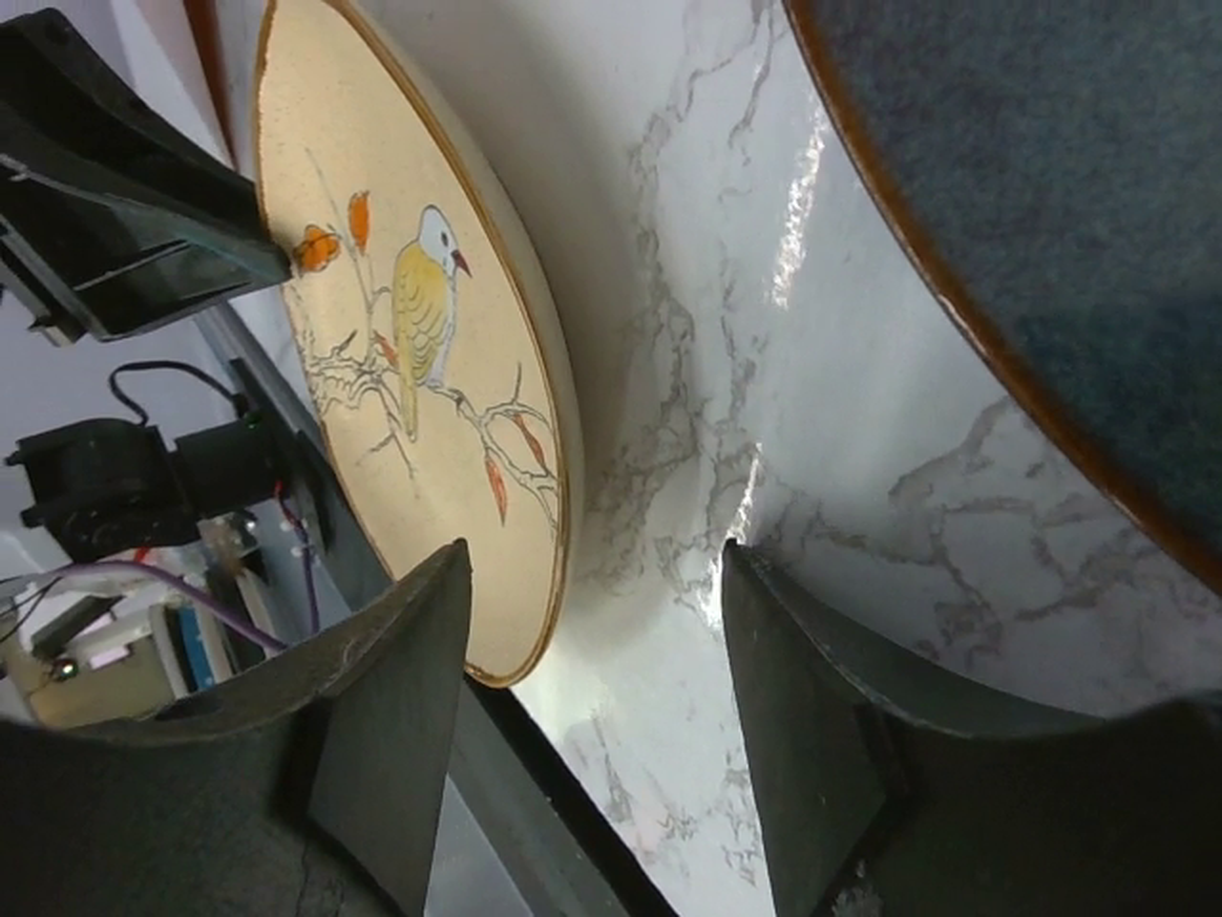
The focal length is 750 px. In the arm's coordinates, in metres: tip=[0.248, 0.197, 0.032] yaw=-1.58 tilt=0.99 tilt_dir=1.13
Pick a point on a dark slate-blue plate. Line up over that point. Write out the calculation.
Dark slate-blue plate: pixel (1033, 144)
Where the gripper would land: (690, 523)
Error right in the image: about 0.063 m
Error up in the image: about 0.083 m
Image right, in the arm's axes = (cos(yaw), sin(yaw)) = (cos(-1.58), sin(-1.58)) = (-0.009, -1.000)
Image up, in the arm's axes = (-sin(yaw), cos(yaw)) = (1.000, -0.009)
Move = error right * image right + error up * image up = 0.063 * (-0.009, -1.000) + 0.083 * (1.000, -0.009) = (0.082, -0.064) m
Target = tip + move = (0.248, 0.197) + (0.082, -0.064) = (0.330, 0.133) m
Distance to move = sqrt(0.082^2 + (-0.064)^2) = 0.104 m
Lined up to begin with (within 0.02 m)? 0.104 >= 0.02, so no
